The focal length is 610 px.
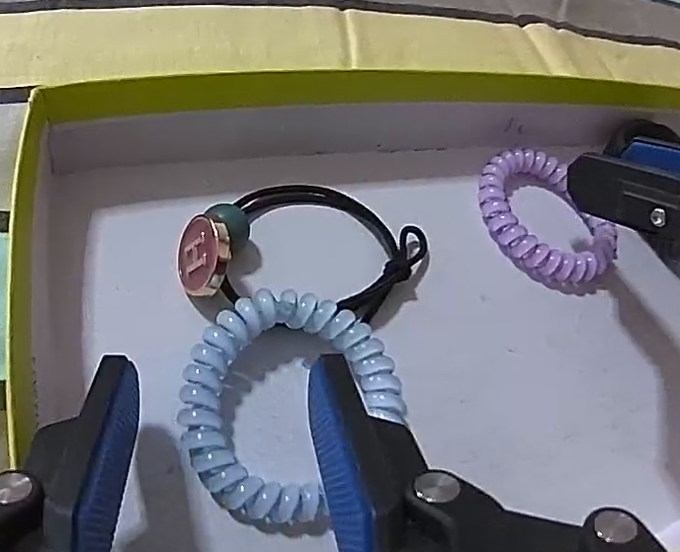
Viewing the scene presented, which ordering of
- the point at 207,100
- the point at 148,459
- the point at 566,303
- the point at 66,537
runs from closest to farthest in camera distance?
the point at 66,537 → the point at 148,459 → the point at 207,100 → the point at 566,303

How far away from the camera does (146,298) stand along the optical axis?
0.15 meters

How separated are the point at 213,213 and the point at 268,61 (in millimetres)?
84

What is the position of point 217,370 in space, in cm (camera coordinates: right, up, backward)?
(-2.8, -2.2, -13.7)

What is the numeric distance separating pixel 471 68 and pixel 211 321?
160mm

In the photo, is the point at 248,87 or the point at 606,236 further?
the point at 606,236

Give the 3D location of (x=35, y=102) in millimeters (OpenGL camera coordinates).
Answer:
(-75, 43, -133)

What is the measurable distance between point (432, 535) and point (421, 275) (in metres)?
0.10

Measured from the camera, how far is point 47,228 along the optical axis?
0.470 ft

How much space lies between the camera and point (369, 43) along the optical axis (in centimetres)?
23.0

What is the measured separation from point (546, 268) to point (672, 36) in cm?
24.9

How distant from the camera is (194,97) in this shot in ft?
0.51

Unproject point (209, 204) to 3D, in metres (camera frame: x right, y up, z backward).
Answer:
(-0.037, 0.020, -0.170)

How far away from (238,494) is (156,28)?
16.7 cm

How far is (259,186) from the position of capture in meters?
0.18

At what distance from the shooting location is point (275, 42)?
0.22 meters

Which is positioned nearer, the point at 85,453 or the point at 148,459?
the point at 85,453

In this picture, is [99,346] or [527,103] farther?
[527,103]

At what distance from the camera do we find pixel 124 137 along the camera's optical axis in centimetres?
15.8

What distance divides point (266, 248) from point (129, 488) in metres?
0.07

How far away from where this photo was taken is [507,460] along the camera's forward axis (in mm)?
155

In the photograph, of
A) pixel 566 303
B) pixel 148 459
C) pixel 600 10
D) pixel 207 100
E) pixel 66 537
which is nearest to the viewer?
pixel 66 537

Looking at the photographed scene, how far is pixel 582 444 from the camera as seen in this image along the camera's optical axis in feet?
0.54
